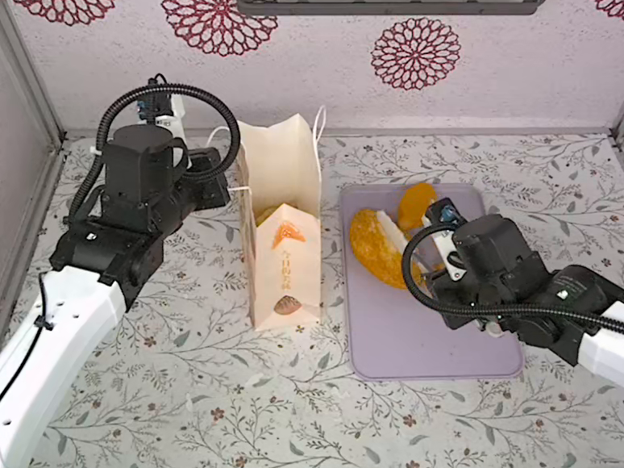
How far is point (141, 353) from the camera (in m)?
0.935
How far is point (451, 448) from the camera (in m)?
0.845
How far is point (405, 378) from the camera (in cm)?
90.5
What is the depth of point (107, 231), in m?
0.556
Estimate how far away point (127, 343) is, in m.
0.947
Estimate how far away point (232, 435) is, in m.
0.860
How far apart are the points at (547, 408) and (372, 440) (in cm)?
26.4
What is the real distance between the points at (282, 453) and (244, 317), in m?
0.221
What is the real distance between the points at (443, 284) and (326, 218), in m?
0.417
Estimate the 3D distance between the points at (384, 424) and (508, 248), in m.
0.400
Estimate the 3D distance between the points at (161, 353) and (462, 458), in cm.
47.2
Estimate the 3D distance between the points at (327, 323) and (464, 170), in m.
0.431
